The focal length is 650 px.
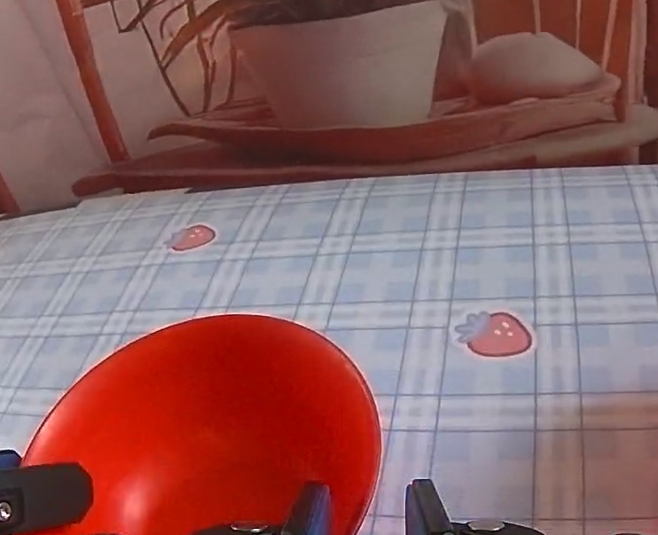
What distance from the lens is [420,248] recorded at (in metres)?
0.310

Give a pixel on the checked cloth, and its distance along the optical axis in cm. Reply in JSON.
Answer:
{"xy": [575, 271], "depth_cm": 27.3}

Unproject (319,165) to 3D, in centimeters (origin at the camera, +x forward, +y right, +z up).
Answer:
(48.3, -0.7, 7.4)

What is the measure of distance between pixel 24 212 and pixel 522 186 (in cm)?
44.0

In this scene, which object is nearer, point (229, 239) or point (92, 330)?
point (92, 330)

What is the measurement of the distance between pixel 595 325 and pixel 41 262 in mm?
322

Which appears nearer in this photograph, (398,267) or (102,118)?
(398,267)

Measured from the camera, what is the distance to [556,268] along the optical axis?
0.277m

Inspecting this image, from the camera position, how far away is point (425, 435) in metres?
0.228

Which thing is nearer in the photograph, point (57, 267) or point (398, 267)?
point (398, 267)

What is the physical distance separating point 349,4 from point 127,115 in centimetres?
19.6

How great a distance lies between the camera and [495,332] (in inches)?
10.12

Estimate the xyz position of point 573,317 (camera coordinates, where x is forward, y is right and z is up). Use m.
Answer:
(0.253, 0.097, -0.019)

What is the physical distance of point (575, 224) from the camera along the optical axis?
297 millimetres

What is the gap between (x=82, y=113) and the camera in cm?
49.6

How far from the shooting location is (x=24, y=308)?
14.08 inches

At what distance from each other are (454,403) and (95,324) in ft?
0.624

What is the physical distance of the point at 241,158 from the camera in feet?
1.630
